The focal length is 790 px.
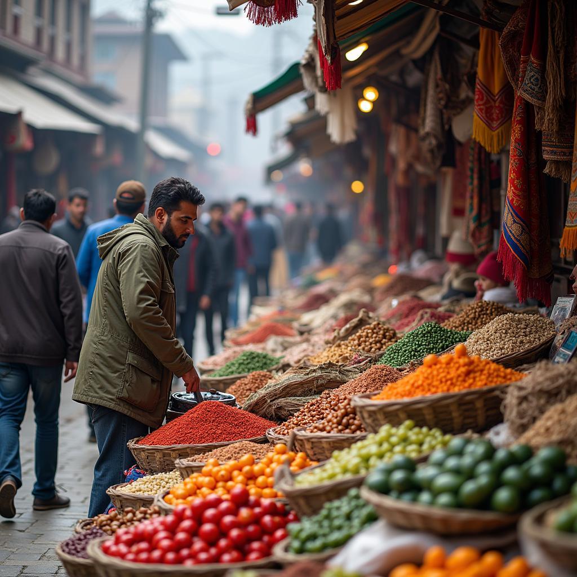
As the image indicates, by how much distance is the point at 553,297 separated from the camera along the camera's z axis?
616 cm

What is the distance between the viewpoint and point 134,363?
167 inches

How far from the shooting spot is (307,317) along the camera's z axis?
30.3ft

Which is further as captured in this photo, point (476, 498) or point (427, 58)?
point (427, 58)

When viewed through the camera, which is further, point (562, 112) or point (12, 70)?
point (12, 70)

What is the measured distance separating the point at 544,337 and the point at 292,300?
832cm

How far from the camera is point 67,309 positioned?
540 cm

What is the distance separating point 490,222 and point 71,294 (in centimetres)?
327

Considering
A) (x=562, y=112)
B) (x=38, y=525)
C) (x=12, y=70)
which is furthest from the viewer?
(x=12, y=70)

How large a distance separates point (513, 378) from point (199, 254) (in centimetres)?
678

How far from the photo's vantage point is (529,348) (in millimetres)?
4137

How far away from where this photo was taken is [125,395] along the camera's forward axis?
4.24 meters

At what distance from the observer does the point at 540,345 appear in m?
4.17

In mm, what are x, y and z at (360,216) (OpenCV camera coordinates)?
(1949, -1949, 21312)

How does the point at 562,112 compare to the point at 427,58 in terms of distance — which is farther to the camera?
the point at 427,58

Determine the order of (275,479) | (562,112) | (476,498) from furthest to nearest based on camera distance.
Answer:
(562,112) → (275,479) → (476,498)

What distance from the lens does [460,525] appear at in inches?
97.2

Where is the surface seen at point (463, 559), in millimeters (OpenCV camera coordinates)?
(515, 799, 2332)

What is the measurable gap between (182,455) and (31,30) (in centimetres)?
1661

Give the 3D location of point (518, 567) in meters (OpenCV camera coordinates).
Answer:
(0.65, 0.79, 2.25)

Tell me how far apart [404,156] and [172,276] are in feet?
18.1

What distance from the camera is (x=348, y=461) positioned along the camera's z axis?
317cm

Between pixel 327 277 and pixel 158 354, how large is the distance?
38.4ft
